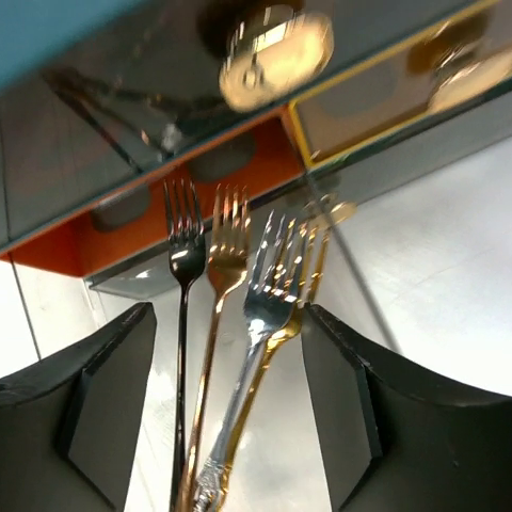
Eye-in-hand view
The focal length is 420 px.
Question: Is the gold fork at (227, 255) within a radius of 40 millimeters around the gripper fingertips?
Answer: no

